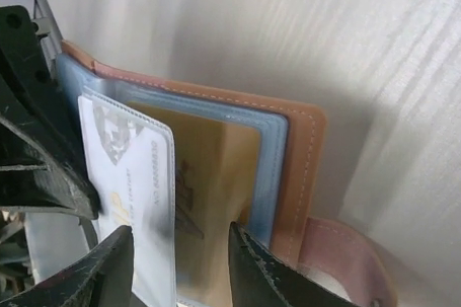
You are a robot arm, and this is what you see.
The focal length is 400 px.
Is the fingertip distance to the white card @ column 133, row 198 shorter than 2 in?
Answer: yes
